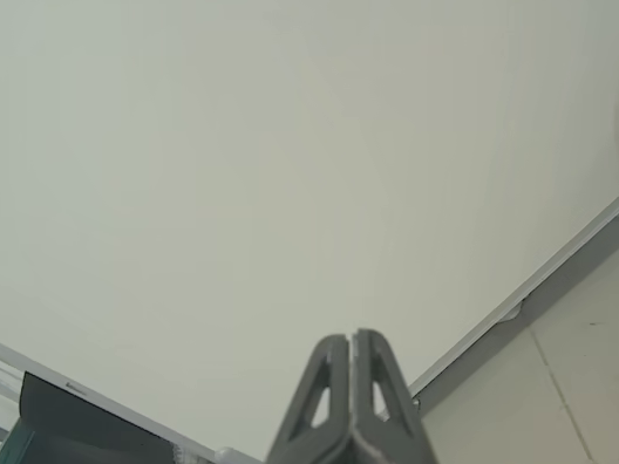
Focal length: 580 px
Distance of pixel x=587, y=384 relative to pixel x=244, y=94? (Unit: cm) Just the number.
56.8

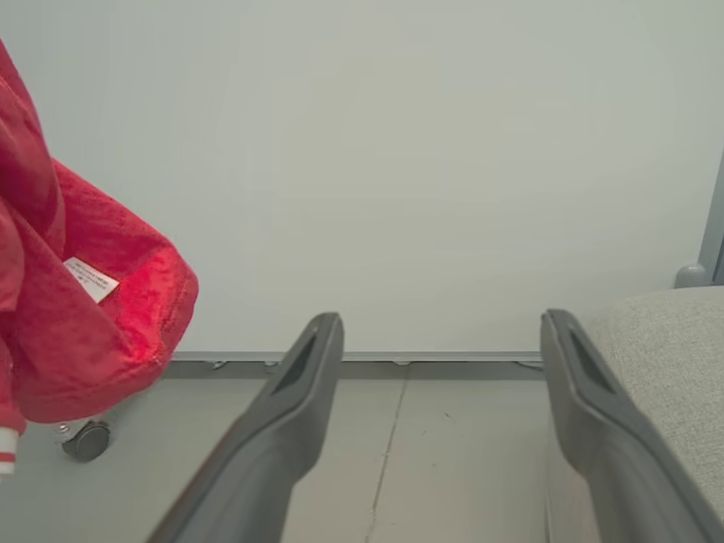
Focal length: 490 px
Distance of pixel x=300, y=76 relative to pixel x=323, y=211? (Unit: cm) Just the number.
18.8

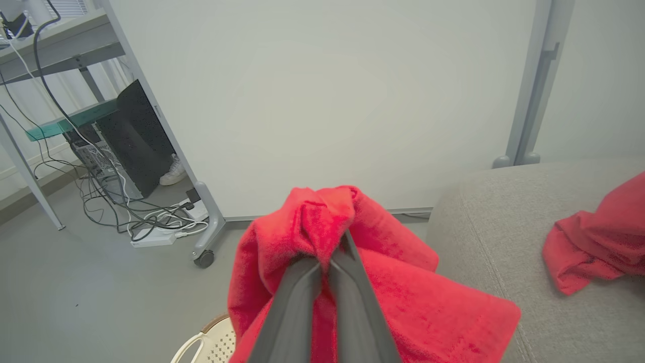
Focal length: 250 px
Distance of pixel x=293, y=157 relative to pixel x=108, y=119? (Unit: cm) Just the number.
117.4

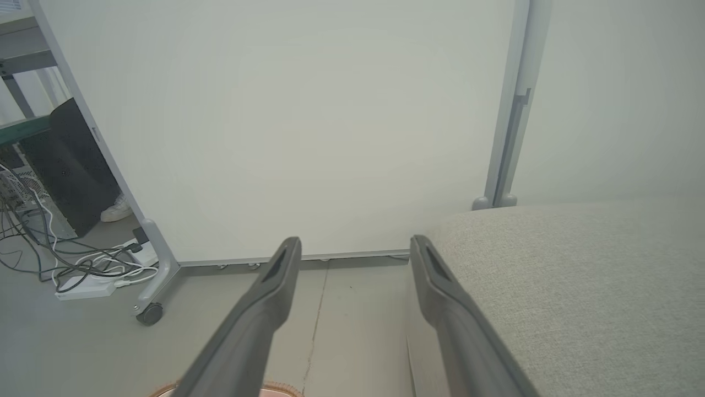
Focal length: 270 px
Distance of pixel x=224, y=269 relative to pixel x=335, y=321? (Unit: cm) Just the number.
47.6

